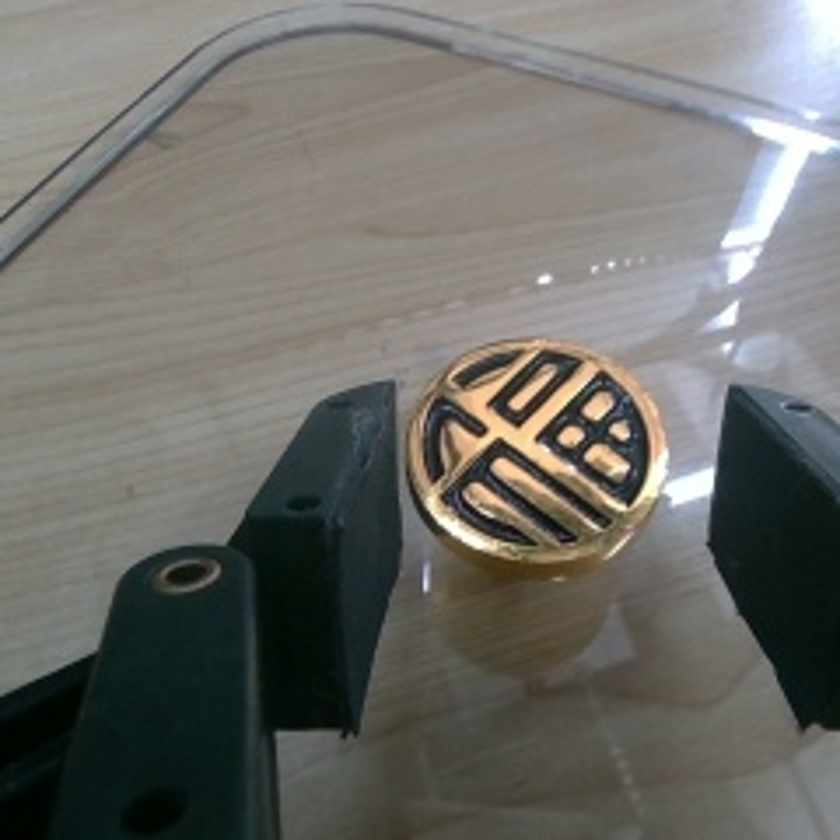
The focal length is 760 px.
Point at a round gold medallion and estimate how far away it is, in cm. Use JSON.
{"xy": [537, 456], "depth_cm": 9.5}
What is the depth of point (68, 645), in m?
0.114
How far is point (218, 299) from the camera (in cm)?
15.1
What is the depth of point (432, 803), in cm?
10.3
